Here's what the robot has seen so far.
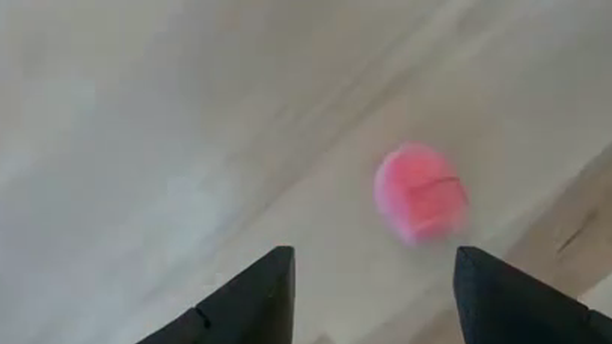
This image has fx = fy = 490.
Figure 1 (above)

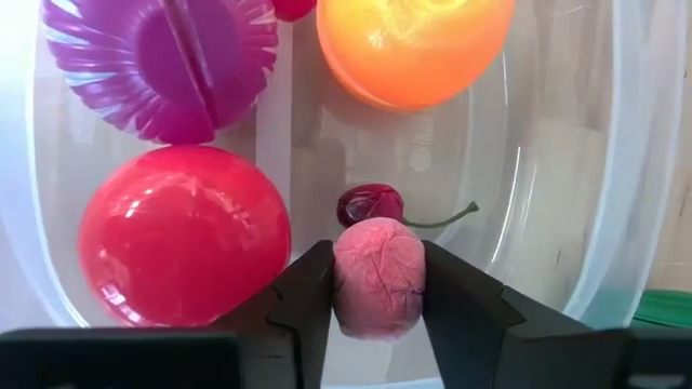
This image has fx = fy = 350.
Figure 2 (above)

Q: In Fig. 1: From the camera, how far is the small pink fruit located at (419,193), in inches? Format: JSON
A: {"answer_in": 7.3}
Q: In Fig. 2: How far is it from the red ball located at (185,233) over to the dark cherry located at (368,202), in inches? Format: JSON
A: {"answer_in": 2.2}
